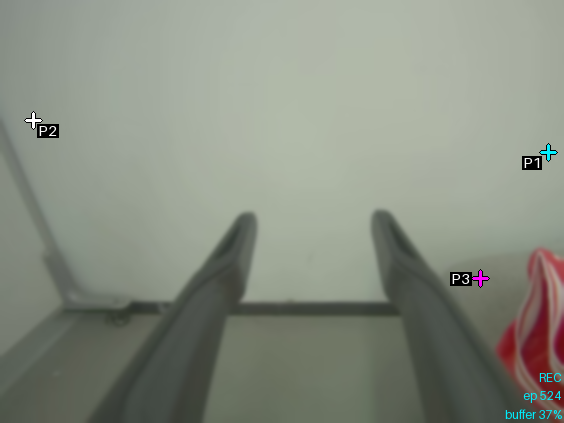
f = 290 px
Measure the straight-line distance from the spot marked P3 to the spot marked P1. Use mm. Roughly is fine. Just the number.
394
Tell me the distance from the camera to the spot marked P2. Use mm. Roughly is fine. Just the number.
776
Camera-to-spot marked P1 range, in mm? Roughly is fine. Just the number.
551
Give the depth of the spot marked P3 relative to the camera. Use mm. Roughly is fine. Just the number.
362
